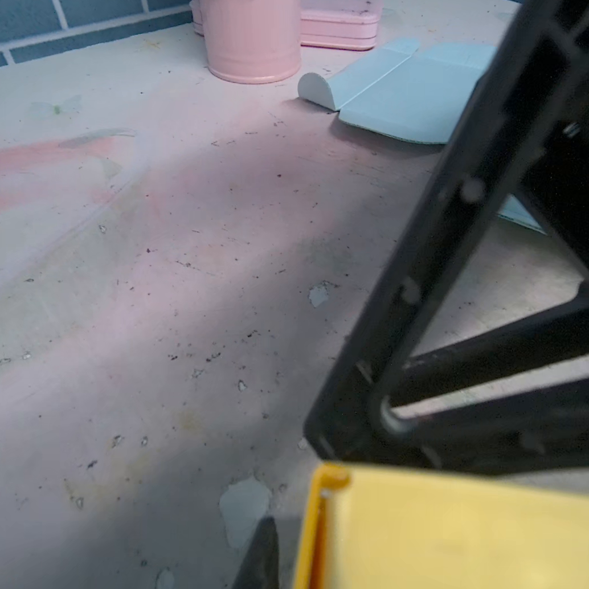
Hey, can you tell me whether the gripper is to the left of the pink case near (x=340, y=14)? Yes.
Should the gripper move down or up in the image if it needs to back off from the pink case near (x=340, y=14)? Down.
